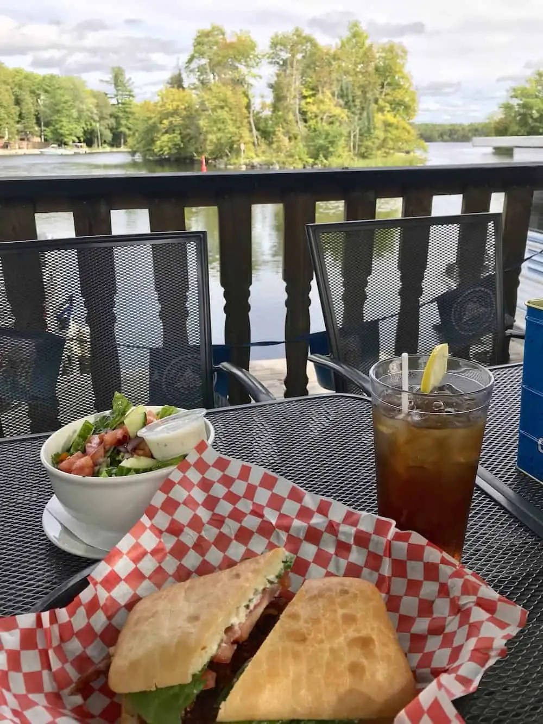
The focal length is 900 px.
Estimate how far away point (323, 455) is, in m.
0.881
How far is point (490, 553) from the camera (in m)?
0.718
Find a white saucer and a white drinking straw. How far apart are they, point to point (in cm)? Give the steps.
White saucer: pixel (68, 539), depth: about 73.6 cm
White drinking straw: pixel (405, 382), depth: about 70.7 cm
Gap across the image: about 30.1 cm
Depth gap = 73.6 - 70.7 = 2.9 cm
Distance = sqrt(gap across the image^2 + depth gap^2) = sqrt(30.1^2 + 2.9^2) = 30.2 cm
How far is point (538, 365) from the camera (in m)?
0.763
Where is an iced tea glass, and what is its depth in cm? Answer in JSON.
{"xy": [429, 446], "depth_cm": 69.2}
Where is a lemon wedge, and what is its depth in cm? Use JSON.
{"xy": [435, 369], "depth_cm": 69.3}
